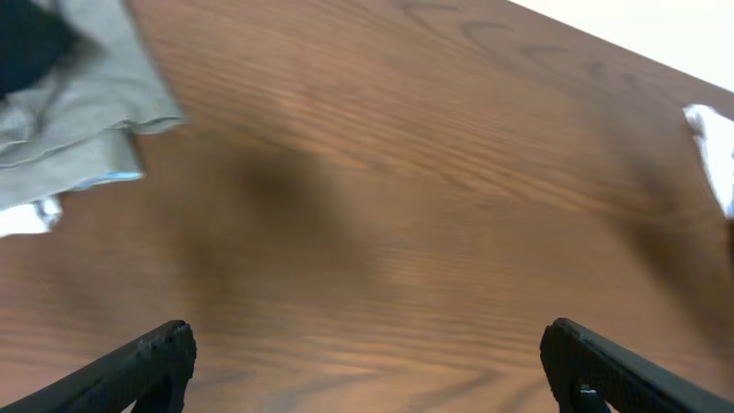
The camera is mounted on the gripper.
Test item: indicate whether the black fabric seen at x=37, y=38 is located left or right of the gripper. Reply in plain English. That's left.
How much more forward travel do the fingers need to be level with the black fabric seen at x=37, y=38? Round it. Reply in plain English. 17 cm in the pointing direction.
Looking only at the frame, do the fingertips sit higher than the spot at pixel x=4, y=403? Yes.
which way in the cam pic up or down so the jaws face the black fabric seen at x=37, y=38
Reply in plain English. It has to go up to point at the black fabric seen at x=37, y=38.
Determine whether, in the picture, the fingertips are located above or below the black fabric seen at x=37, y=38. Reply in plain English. The fingertips appear below the black fabric seen at x=37, y=38 in the picture.
